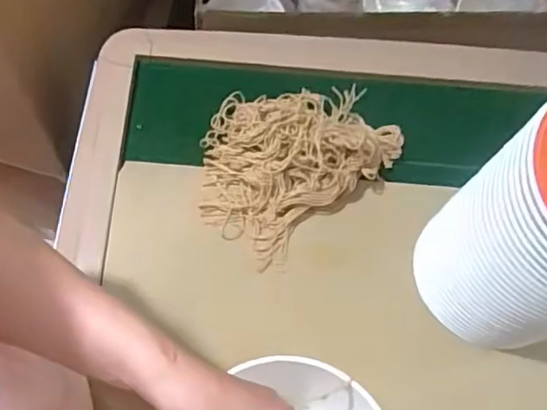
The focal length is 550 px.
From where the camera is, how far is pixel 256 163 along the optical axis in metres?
0.609

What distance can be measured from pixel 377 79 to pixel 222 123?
0.647ft

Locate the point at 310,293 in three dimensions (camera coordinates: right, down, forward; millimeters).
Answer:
(37, 95, 586)

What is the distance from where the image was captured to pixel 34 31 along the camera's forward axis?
0.937m

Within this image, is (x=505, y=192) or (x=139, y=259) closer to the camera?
(x=505, y=192)

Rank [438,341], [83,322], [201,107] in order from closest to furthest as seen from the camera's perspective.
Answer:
[83,322]
[438,341]
[201,107]

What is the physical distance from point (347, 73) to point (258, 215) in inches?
8.64

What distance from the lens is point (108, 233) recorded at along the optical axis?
1.948 feet

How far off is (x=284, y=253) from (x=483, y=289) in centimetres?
19.4

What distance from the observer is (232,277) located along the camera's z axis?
1.923 ft

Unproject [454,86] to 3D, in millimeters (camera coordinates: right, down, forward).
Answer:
(209, -134, 714)

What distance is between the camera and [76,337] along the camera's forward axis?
314 millimetres

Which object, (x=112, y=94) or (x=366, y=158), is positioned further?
(x=112, y=94)

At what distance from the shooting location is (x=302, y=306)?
1.899 feet

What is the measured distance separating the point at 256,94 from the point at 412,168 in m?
0.199

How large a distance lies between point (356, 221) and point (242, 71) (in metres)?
0.227

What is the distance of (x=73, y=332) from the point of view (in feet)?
1.028

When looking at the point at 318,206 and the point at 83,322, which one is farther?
the point at 318,206

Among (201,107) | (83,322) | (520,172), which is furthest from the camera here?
(201,107)

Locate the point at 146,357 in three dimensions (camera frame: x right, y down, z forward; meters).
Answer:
(-0.075, 0.090, 0.310)

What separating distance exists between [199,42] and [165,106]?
97mm

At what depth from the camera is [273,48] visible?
0.703 meters

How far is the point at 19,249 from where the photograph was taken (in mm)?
314
